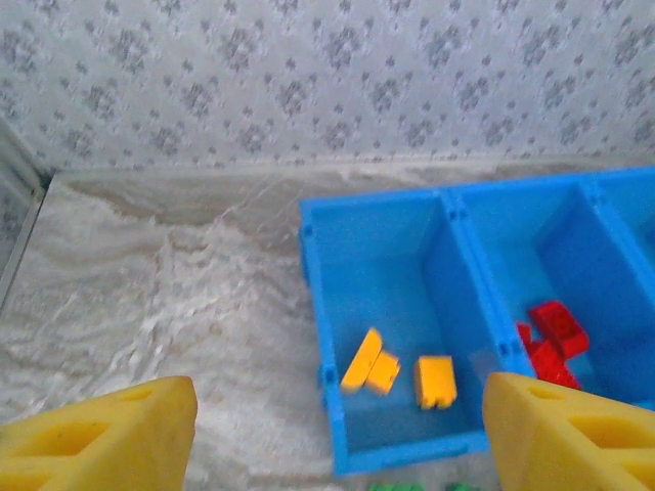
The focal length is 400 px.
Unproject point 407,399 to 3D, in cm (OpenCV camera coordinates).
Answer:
(7.6, 15.4, 40.3)

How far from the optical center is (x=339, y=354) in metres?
0.42

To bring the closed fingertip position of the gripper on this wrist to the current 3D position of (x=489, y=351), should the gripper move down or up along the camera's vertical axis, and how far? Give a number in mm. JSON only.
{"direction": "down", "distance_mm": 53}

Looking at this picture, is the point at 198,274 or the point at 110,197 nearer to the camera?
the point at 198,274

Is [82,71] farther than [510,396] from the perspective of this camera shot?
Yes

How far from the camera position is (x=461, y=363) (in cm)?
39.5

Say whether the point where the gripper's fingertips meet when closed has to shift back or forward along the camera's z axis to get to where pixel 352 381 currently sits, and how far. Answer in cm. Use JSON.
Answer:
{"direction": "forward", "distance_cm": 28.8}

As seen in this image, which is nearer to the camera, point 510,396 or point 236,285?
point 510,396

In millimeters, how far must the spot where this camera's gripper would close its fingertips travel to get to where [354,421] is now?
328

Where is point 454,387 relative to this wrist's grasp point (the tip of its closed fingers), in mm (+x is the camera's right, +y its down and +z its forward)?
(115, 99, 287)

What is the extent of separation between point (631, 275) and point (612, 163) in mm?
329

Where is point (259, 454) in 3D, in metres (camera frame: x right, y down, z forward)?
(-0.069, 0.196, 0.376)

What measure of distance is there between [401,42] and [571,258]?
0.31m

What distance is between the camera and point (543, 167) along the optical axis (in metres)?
0.60

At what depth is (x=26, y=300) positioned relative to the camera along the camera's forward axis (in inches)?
17.66

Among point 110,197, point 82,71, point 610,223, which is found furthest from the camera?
point 110,197

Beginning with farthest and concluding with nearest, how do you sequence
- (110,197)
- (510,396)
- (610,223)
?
(110,197), (610,223), (510,396)

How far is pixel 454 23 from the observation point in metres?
0.43

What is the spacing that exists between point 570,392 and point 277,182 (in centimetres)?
50.4

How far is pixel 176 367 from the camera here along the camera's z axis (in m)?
0.42

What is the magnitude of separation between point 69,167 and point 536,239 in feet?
2.10

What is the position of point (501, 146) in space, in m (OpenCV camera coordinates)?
(0.252, -0.148, 0.595)

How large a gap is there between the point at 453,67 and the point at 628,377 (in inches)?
14.99

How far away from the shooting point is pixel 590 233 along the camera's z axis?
412mm

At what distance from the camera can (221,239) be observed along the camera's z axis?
0.50 metres

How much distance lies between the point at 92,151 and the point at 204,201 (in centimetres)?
17.3

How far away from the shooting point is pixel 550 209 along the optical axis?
45.3 cm
